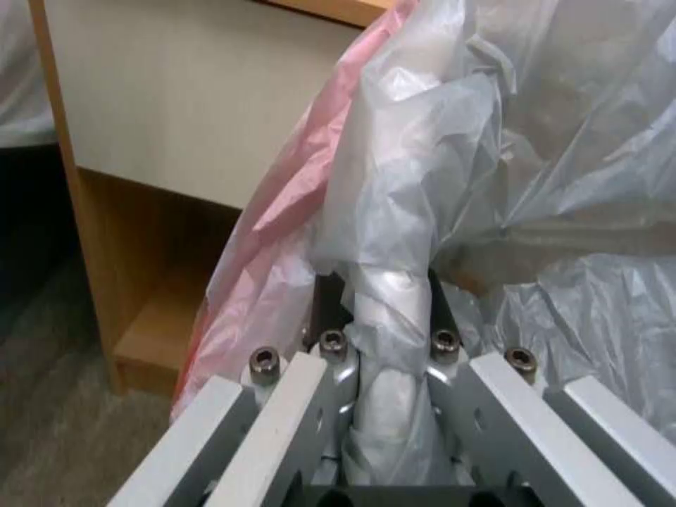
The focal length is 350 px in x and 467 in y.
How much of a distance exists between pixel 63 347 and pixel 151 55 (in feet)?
1.38

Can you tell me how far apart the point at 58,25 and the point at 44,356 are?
392 mm

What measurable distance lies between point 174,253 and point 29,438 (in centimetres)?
26.1

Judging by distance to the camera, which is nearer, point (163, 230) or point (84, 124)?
point (84, 124)

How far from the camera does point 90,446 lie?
17.52 inches

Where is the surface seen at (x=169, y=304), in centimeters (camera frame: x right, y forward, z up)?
(-26.4, 53.1, -6.0)

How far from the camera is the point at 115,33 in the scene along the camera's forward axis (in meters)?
0.29

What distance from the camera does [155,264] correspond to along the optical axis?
0.53 meters

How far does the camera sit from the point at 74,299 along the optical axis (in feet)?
1.88

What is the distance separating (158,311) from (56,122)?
24.9 centimetres

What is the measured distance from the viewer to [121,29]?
0.28m

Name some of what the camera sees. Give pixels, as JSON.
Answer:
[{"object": "bag", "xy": [393, 232]}]

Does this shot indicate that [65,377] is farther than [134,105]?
Yes

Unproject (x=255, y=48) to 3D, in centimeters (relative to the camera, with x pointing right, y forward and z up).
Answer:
(-6.9, 28.0, 12.5)

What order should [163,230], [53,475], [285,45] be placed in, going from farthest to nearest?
1. [163,230]
2. [53,475]
3. [285,45]

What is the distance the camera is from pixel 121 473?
0.43m

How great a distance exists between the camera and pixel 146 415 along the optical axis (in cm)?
48.5

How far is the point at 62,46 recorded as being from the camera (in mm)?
296
